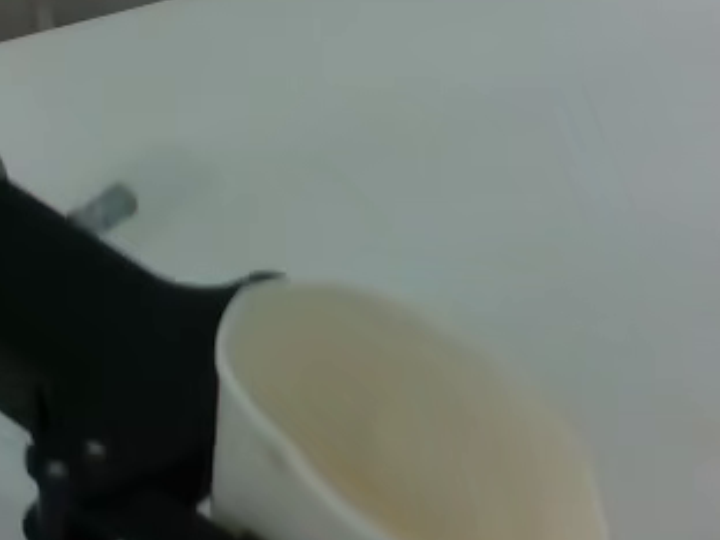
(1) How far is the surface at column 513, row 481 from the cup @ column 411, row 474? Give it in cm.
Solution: 2.3
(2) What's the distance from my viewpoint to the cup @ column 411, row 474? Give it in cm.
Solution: 32.6
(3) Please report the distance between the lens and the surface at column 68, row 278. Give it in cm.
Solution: 33.4
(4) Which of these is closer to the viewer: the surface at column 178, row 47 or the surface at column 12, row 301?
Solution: surface at column 12, row 301
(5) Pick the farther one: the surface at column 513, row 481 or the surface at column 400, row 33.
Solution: surface at column 400, row 33
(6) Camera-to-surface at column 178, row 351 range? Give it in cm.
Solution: 32.3
